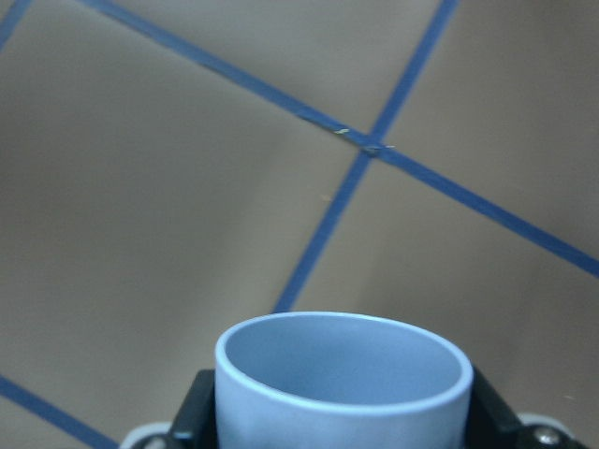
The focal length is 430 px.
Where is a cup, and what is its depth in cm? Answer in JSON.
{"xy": [309, 379], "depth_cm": 17.4}
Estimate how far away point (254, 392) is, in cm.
12.4
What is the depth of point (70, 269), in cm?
27.0
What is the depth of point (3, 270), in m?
0.27
